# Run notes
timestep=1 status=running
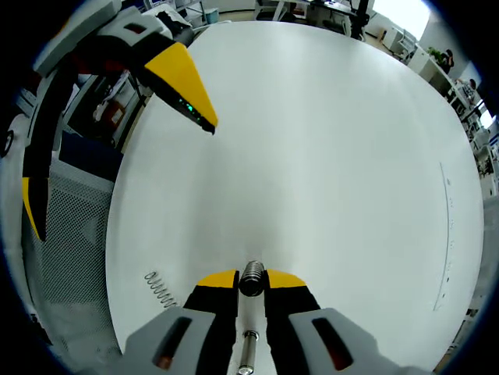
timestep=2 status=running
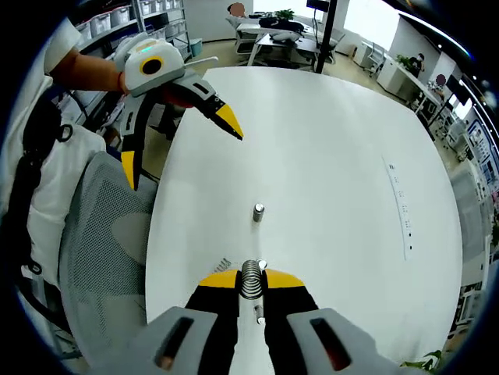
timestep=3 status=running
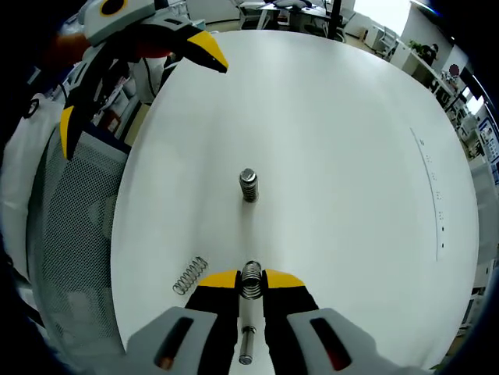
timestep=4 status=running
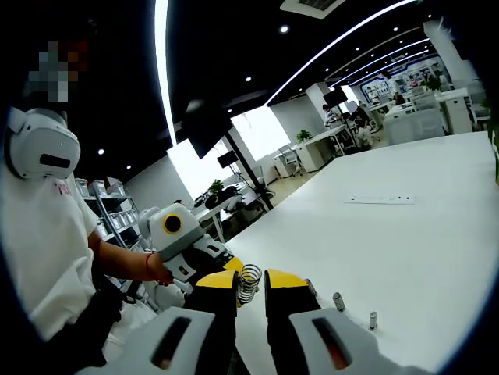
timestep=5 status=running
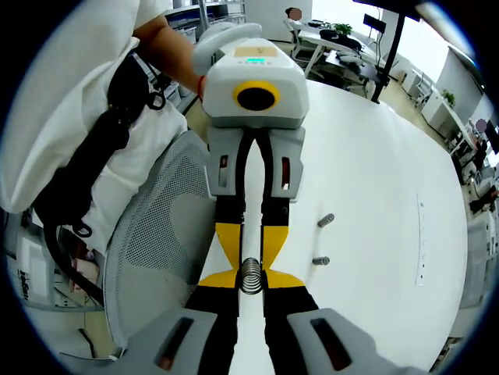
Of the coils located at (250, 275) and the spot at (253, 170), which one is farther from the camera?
The spot at (253, 170) is the farther one.
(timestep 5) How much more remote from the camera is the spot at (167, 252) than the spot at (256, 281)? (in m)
The gap is 0.176 meters.
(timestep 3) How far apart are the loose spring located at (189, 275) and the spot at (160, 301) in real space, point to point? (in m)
It comes to 0.062 meters.
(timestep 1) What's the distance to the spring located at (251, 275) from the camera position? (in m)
Maybe 0.101 meters.
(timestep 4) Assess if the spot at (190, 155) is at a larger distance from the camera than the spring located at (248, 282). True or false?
true
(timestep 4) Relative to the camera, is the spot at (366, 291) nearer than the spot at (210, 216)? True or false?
true
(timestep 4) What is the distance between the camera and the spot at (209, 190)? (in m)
It's about 3.343 meters away.
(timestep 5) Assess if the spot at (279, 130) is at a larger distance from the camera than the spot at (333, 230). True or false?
false
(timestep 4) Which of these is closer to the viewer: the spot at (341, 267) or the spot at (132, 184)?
It looks like the spot at (341, 267) is nearer.
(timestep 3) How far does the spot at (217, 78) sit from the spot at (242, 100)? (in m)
Estimated: 0.093 meters.
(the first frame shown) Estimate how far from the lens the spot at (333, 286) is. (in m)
It's 0.132 meters away.
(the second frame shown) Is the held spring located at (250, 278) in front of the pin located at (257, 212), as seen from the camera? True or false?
true
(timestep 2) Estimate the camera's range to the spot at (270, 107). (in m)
About 0.406 meters from the camera.
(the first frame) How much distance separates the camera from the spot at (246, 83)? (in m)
Roughly 0.200 meters.
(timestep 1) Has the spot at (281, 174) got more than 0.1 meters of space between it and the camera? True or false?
true
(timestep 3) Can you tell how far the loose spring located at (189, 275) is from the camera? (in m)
Looks like 0.158 meters.
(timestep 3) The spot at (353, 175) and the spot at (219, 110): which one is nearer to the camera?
The spot at (353, 175), I think.
